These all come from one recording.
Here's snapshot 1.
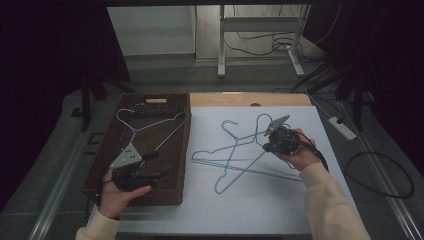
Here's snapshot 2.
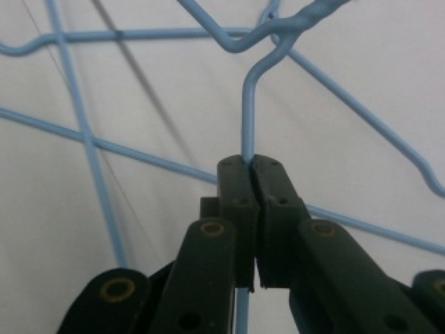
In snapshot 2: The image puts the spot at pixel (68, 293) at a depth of 6.0 inches.
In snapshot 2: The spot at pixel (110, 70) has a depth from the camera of 7.0 inches.
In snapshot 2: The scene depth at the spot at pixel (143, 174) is 6.6 inches.
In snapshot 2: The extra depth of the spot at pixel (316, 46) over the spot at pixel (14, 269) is 2.0 inches.
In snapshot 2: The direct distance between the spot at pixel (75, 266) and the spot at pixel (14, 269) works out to 1.2 inches.
